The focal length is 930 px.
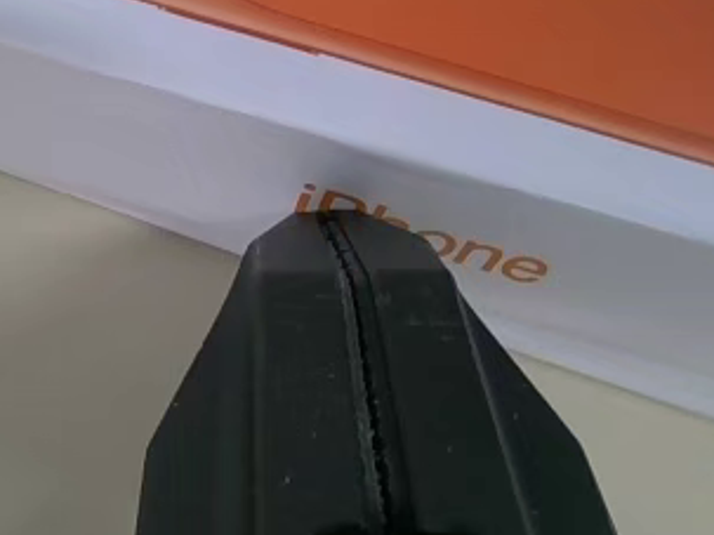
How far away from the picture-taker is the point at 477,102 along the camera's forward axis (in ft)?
0.301

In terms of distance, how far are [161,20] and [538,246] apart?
0.145 feet

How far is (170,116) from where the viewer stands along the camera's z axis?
90mm

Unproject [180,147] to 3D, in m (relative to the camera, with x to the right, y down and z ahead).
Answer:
(-0.018, -0.012, 0.095)

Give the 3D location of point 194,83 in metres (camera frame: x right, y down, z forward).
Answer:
(-0.015, -0.017, 0.086)

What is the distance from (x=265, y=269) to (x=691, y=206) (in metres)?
0.043

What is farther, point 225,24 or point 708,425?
point 708,425

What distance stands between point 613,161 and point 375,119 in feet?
0.077

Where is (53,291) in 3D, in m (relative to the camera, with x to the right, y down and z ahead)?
(-0.036, 0.003, 0.107)

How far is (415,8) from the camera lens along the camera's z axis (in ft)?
0.313

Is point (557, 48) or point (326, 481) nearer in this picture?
point (326, 481)

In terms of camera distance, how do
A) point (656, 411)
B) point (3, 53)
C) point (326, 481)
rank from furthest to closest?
point (656, 411) → point (3, 53) → point (326, 481)

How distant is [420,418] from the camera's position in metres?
0.064

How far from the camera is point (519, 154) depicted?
9.0cm

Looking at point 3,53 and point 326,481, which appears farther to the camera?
point 3,53

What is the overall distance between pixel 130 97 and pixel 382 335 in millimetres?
37

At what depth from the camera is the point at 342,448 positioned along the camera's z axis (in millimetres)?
62

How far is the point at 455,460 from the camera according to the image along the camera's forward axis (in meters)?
0.063

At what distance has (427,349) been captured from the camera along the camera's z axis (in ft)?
0.228

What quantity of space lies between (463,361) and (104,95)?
0.045 metres

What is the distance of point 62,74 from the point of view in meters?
0.087

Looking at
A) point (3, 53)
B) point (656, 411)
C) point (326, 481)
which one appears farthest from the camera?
point (656, 411)
